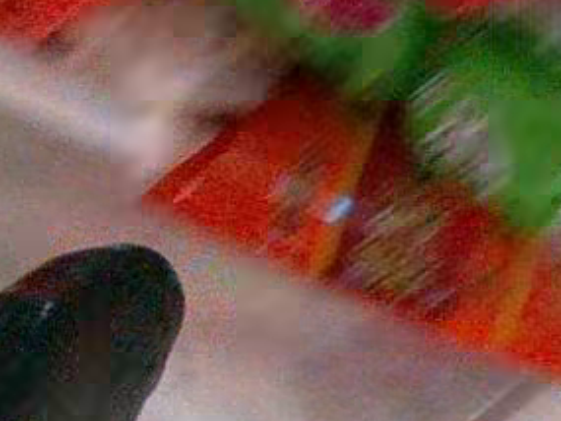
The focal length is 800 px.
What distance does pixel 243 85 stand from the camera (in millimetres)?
253

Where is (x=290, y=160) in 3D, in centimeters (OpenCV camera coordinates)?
(0.3, -1.6, 25.6)

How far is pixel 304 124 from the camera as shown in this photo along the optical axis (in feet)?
0.83

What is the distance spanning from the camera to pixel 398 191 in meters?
0.25

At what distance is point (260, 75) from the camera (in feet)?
0.83

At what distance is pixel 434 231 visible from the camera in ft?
0.80

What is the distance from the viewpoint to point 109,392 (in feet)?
0.28

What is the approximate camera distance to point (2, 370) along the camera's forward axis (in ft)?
0.23

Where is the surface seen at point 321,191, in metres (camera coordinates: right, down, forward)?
(0.013, -0.006, 0.255)

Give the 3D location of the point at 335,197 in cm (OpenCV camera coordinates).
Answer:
(1.8, -0.4, 25.4)

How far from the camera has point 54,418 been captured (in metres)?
0.07

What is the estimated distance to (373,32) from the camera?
21.4 centimetres
